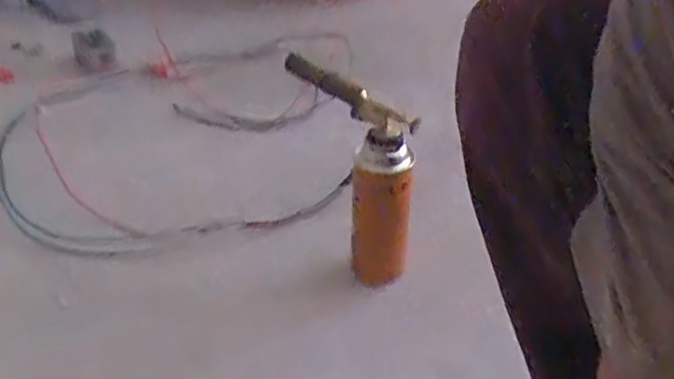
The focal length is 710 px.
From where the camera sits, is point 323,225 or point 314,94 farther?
point 314,94

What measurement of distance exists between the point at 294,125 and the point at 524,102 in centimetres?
85.3

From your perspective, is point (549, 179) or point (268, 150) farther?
point (268, 150)

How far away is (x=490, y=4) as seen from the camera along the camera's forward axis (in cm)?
39.9

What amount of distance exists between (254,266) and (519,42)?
0.624 meters

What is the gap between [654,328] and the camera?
311mm

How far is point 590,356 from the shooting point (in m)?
0.458

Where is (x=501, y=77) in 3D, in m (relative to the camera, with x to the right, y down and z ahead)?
(0.095, -0.064, 0.408)

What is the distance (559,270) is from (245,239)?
1.780 feet

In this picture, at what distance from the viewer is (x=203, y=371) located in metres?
0.821

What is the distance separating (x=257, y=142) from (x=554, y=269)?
2.416 feet

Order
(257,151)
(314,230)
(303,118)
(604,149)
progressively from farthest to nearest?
(303,118), (257,151), (314,230), (604,149)

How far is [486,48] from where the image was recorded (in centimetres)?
40.0

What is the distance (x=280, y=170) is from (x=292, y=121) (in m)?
0.096

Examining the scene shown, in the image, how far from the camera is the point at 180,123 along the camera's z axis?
0.922 m

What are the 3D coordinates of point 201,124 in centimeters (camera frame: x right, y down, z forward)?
(-18.5, -8.9, 96.9)

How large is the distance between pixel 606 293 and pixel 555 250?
0.380ft

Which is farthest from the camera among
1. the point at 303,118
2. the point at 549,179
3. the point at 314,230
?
the point at 303,118

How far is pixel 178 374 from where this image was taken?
810 mm

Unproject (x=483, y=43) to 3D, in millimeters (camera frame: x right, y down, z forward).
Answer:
(82, -82, 399)

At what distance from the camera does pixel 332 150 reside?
1.349m

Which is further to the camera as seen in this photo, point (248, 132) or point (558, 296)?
point (248, 132)

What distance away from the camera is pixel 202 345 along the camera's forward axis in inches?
32.04
